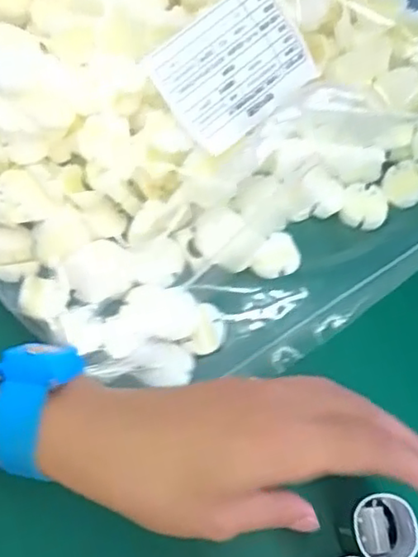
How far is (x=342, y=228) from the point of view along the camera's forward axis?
36.1 cm

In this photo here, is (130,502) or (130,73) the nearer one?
(130,502)

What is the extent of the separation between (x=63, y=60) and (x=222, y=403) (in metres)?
0.200

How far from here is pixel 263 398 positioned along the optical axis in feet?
0.827

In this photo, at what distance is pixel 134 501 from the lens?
0.771 ft

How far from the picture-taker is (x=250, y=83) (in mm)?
325

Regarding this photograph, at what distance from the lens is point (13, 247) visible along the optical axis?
13.20 inches

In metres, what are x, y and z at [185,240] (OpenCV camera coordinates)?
(-0.013, -0.019, 0.330)

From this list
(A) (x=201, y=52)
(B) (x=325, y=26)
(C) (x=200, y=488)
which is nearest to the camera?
(C) (x=200, y=488)

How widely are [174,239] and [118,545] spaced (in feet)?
0.515

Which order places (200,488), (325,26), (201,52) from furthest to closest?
(325,26)
(201,52)
(200,488)

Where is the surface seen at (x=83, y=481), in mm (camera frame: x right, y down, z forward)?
(-48, 78, 235)

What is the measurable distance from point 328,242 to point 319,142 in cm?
5.5

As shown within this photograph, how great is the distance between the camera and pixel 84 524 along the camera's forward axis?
30.1 cm

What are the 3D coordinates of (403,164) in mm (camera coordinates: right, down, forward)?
(111, -65, 370)

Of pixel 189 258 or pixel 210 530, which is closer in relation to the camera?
pixel 210 530

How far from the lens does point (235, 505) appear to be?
0.240 m

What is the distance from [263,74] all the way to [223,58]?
0.022m

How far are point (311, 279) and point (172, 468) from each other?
0.151 metres

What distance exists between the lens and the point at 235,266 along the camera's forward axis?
1.112 ft

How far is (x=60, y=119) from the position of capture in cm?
32.4
